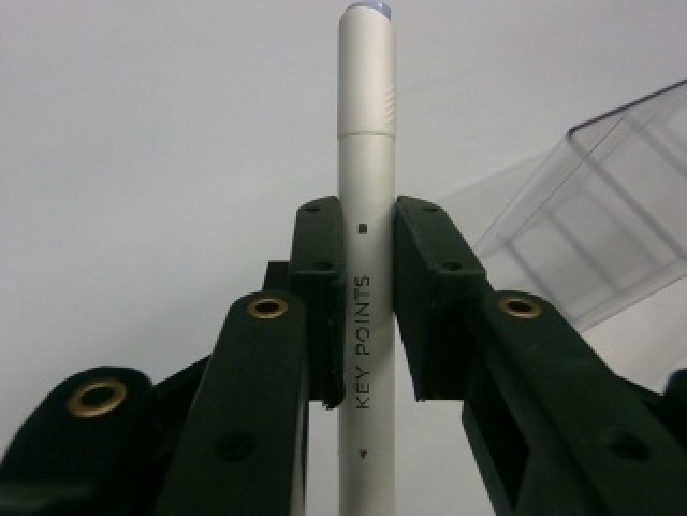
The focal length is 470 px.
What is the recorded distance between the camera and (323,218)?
0.094 meters

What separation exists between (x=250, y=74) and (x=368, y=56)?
23.6 centimetres

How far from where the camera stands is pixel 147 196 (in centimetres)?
24.1

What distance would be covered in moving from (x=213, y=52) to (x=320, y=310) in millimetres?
284

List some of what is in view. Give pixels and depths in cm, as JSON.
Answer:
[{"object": "white pen", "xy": [366, 216], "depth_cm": 9.4}]

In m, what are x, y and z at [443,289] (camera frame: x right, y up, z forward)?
(0.016, -0.005, 0.077)

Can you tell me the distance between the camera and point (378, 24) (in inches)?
3.59

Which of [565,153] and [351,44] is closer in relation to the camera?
[351,44]

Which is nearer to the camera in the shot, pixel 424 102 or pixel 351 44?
pixel 351 44

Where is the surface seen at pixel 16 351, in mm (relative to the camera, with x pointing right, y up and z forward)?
(-137, -39, 190)

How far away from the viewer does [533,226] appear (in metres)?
0.192

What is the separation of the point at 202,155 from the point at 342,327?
20.8cm

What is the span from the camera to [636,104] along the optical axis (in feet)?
0.614

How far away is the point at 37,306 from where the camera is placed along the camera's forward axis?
0.202 meters

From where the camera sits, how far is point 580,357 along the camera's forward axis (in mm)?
63

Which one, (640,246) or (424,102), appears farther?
(424,102)

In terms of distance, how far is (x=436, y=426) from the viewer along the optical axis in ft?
0.684

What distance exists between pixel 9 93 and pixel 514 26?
37.3 centimetres
